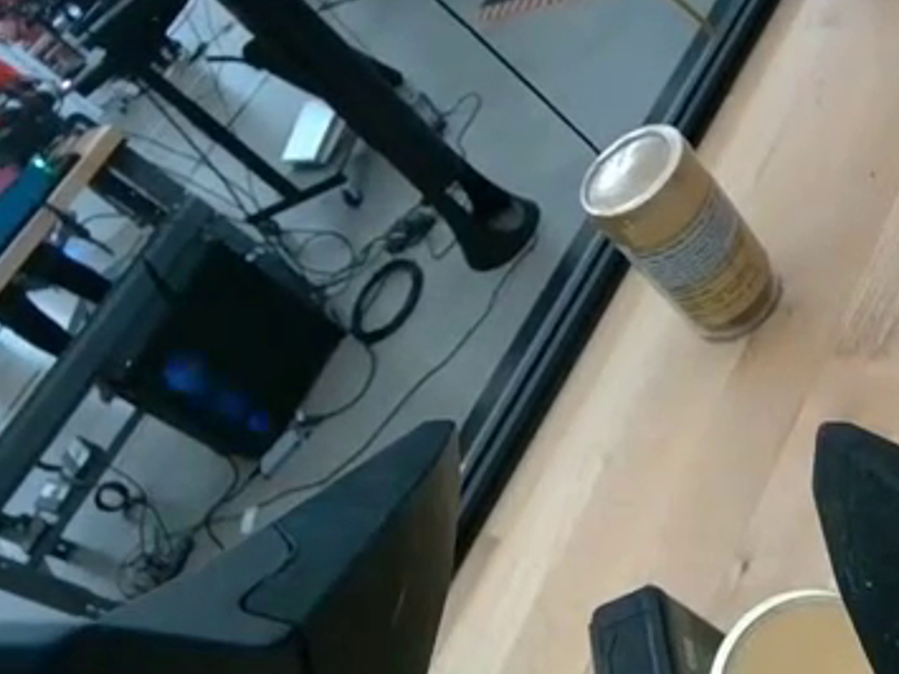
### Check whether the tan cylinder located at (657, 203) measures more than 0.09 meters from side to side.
No

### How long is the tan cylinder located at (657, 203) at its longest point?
0.120 meters

